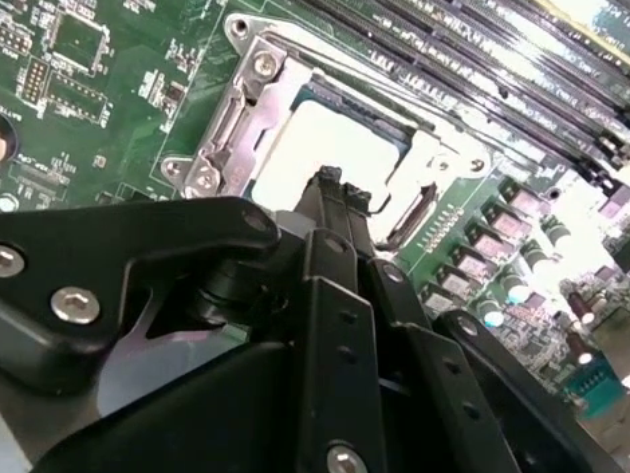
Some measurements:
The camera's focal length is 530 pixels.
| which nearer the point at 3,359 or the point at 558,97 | the point at 3,359 |
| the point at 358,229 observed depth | 0.142 m |
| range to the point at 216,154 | 0.186 m |
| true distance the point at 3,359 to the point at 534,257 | 0.186 m |
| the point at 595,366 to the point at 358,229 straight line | 0.156 m |
